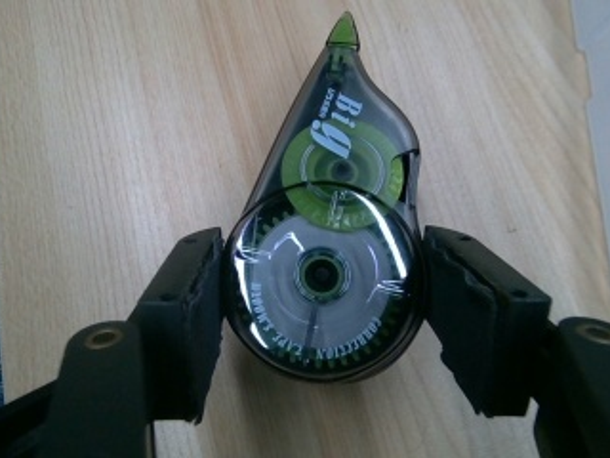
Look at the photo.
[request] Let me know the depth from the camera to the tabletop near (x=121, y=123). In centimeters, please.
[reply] 14
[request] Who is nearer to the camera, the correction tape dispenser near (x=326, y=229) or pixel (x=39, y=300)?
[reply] correction tape dispenser near (x=326, y=229)
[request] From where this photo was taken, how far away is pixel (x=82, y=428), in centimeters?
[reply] 5
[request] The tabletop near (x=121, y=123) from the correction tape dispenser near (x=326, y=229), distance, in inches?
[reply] 4
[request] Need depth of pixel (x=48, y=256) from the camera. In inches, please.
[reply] 5
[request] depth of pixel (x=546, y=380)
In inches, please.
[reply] 3
